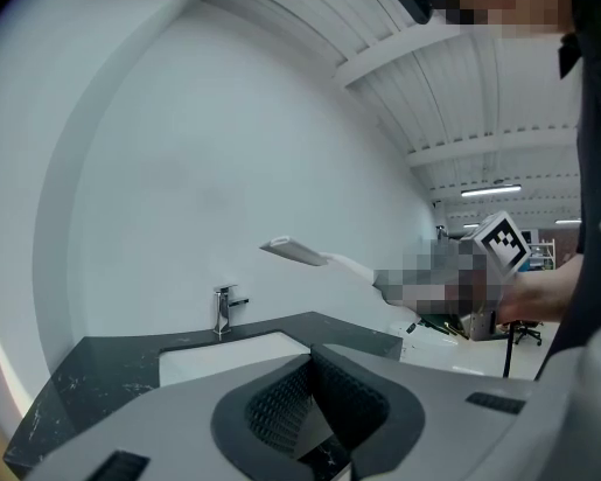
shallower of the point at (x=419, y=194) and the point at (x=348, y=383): The point at (x=348, y=383).
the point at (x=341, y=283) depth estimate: 1.022 m.
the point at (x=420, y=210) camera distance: 2.194 m.
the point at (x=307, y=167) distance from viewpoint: 0.923 m.
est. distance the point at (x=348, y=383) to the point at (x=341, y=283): 1.002 m.
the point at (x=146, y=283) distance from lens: 0.457 m.
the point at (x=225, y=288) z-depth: 0.581 m.
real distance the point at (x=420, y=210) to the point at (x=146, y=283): 2.850 m.
